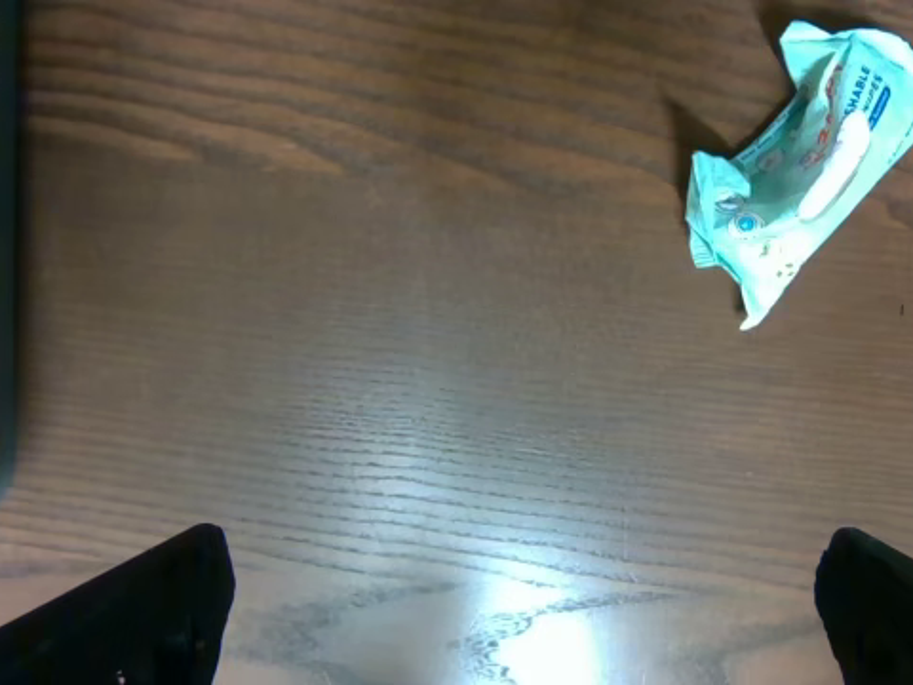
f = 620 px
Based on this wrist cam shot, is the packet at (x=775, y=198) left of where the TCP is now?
no
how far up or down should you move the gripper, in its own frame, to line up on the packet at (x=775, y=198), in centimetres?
1.8 centimeters up
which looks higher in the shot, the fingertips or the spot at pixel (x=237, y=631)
the fingertips
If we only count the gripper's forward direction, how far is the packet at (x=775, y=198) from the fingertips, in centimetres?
16.7 centimeters
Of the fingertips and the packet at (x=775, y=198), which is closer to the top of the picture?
the packet at (x=775, y=198)
